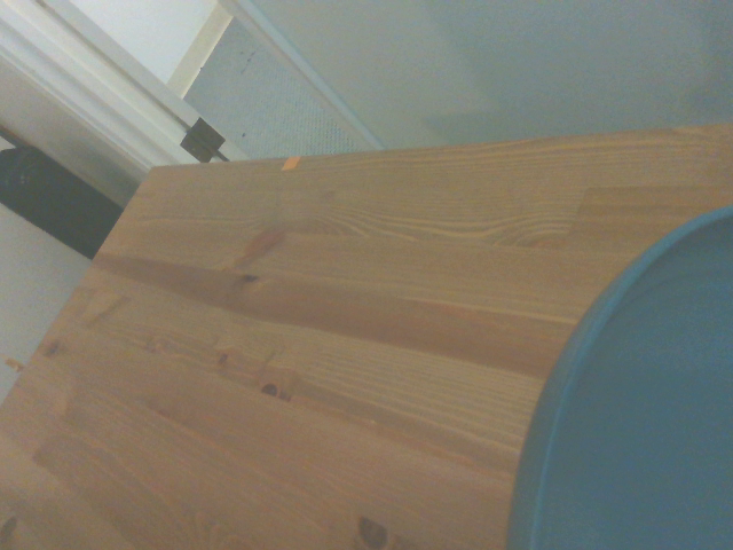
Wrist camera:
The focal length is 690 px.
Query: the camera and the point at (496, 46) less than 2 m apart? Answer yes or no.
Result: Yes
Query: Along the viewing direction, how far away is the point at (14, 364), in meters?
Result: 2.225 m.
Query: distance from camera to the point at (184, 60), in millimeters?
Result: Roughly 3359 mm from the viewpoint.
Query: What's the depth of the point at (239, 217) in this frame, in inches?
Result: It's roughly 27.4 in from the lens.
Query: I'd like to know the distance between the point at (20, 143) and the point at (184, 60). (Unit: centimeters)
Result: Estimated: 121.4 cm.
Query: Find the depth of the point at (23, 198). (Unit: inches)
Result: Close to 81.9 in.
